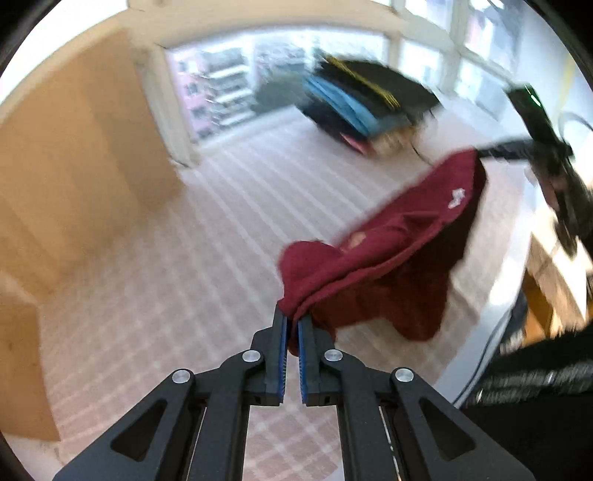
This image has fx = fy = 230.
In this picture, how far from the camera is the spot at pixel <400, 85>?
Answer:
41 centimeters
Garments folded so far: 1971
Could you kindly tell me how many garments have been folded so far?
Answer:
1971 garments
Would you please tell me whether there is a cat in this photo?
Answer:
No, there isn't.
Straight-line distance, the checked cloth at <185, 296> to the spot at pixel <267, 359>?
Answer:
29 centimeters
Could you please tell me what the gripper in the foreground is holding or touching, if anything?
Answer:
A dark red piece of fabric
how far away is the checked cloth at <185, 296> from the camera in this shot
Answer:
32 centimeters
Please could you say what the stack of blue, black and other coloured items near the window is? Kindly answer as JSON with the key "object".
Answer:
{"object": "pile of folded fabric items"}
